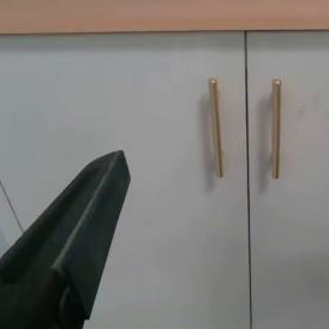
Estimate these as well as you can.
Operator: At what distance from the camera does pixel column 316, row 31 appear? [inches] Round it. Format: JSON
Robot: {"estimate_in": 17}
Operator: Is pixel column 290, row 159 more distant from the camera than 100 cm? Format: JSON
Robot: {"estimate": false}
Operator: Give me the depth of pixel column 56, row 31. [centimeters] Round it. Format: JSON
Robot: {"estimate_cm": 49}
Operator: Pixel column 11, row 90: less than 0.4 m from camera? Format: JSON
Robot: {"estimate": false}
